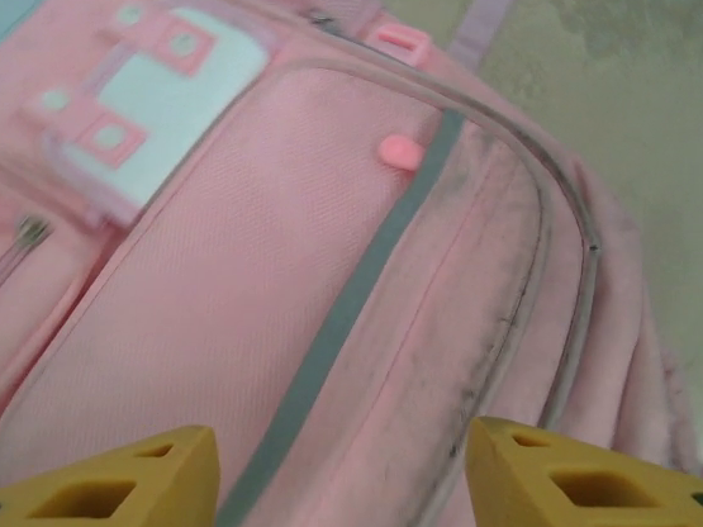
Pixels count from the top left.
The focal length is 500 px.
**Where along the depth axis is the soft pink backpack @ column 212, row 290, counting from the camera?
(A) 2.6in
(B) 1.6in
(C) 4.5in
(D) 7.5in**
D

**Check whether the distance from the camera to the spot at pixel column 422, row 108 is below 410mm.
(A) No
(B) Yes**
B

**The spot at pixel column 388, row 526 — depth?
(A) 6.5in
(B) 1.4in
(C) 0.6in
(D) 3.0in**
A

